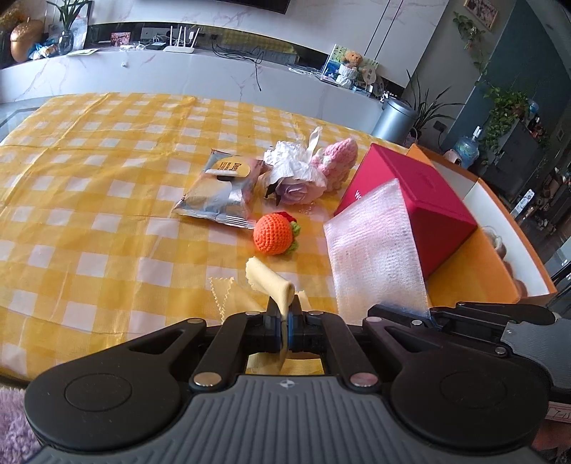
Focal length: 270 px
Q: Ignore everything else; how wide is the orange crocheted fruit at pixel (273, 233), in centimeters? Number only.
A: 4.7
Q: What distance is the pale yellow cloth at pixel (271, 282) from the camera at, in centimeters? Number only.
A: 13.6
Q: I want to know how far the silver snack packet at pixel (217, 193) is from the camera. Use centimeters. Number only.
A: 26.6
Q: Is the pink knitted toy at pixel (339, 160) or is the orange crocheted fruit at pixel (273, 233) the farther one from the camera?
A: pink knitted toy
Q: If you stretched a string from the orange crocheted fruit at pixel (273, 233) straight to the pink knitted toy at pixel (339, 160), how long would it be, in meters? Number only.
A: 0.154
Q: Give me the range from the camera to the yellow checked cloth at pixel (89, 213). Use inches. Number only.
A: 8.9
